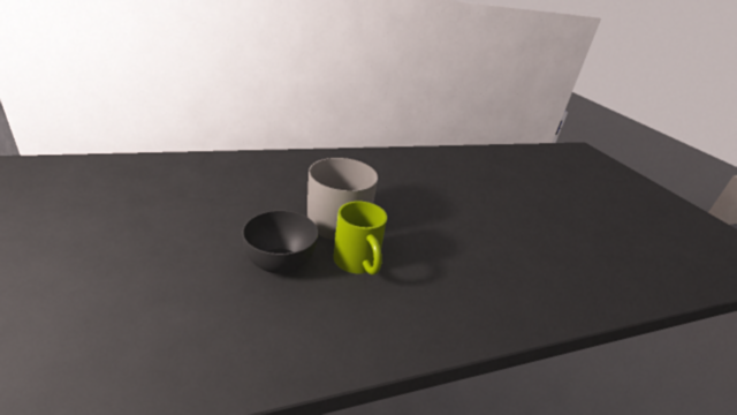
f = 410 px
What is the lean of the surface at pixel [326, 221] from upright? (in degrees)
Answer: 3 deg
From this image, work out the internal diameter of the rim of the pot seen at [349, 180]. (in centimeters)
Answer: 10 cm
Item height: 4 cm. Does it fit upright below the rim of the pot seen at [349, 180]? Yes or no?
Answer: yes
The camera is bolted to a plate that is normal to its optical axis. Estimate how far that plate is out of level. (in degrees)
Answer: 58 deg
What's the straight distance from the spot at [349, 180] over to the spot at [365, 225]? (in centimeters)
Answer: 11 cm
